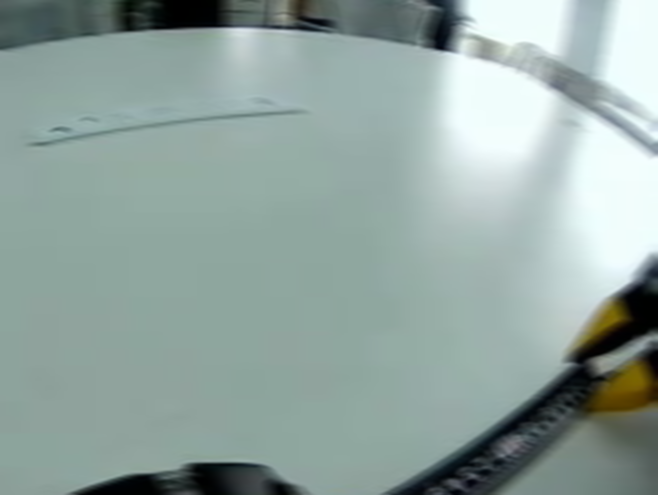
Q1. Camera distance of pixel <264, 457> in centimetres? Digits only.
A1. 16.3

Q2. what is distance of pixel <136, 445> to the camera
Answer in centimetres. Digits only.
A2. 15.1

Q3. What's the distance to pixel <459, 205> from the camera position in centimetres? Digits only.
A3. 40.1

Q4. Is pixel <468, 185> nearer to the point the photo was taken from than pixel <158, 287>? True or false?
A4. False

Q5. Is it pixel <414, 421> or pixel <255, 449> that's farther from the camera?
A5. pixel <414, 421>

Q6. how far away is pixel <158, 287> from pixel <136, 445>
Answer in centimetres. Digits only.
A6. 9.5

